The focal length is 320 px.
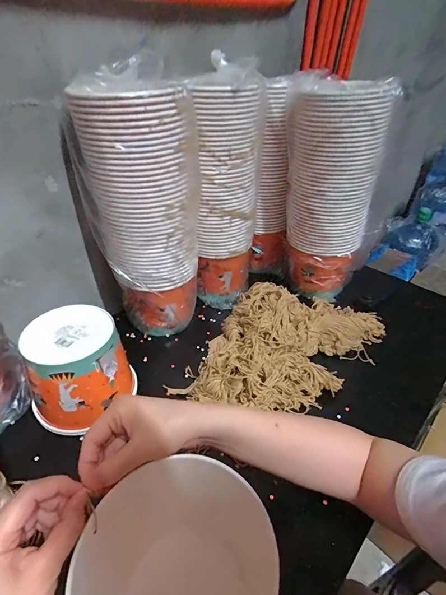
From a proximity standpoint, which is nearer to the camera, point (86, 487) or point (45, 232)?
point (86, 487)

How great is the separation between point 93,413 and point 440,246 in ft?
7.118

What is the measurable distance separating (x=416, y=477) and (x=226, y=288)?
52.2 cm

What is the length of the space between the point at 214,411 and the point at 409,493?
0.205 metres

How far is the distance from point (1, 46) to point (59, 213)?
235mm

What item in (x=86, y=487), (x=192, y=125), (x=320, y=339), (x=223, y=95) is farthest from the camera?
(x=320, y=339)

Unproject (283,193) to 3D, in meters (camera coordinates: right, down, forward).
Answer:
(0.136, -0.235, 0.713)

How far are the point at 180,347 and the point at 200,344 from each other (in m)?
0.042

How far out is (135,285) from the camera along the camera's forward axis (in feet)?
1.887

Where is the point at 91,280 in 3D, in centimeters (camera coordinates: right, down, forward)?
(-27.4, -3.4, 65.8)

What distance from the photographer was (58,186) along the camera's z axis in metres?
0.543

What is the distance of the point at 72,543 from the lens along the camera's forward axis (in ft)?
0.870

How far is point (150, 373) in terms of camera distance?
0.606m

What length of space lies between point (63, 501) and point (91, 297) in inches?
17.99

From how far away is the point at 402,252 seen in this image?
1751 mm

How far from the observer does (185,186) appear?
20.21 inches

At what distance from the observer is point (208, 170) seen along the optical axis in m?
0.572

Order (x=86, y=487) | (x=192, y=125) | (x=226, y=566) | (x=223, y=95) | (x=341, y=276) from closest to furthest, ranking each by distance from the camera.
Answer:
1. (x=86, y=487)
2. (x=226, y=566)
3. (x=192, y=125)
4. (x=223, y=95)
5. (x=341, y=276)

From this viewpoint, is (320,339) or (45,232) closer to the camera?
(45,232)

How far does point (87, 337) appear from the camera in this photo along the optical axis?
477mm

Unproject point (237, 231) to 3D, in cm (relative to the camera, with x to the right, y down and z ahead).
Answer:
(3.1, -14.0, 67.0)

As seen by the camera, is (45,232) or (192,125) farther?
(45,232)

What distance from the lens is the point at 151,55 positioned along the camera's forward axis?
1.433 ft
